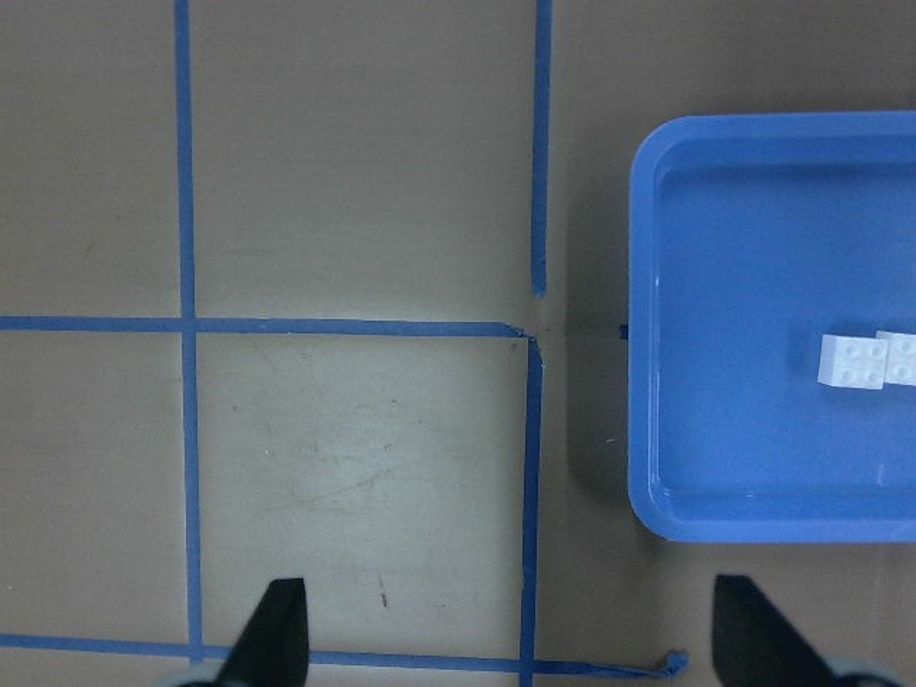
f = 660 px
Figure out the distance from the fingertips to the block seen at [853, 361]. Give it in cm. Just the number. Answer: 35.1
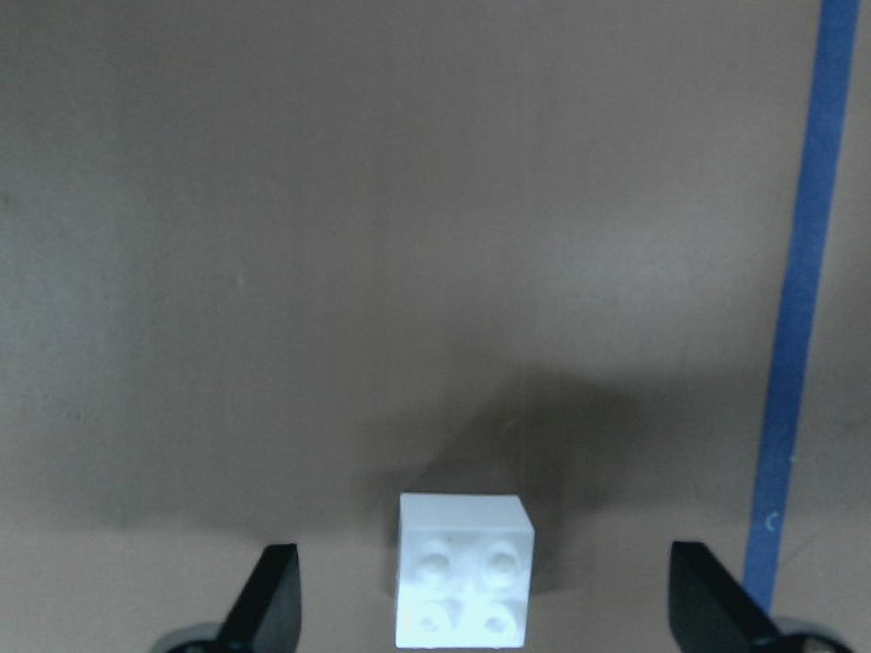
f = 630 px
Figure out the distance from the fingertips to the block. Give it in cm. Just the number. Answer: 1.7
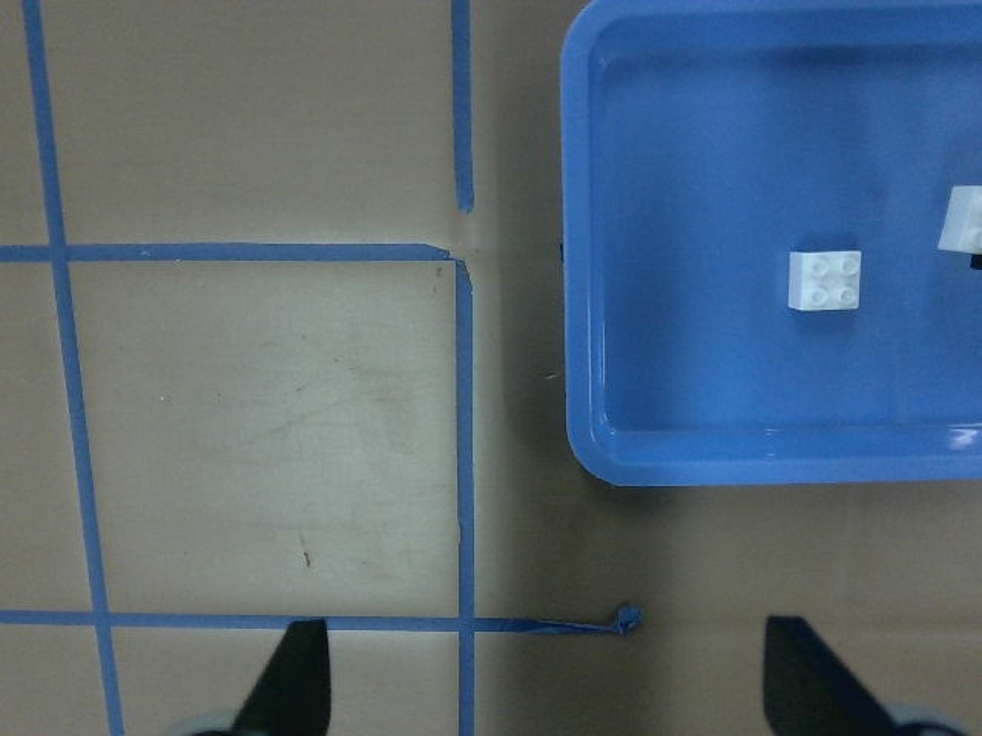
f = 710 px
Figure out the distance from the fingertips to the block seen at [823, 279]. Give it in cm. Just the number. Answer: 30.6
